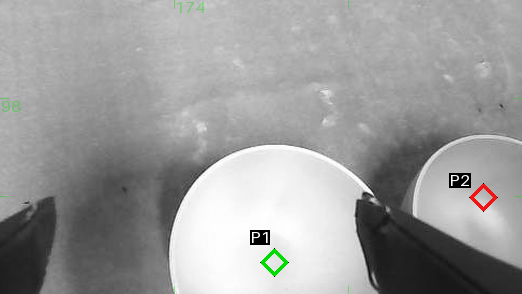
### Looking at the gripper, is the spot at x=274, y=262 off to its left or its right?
Right

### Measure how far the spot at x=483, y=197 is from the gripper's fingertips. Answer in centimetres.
About 36.4 cm

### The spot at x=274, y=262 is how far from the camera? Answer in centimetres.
About 37.0 cm

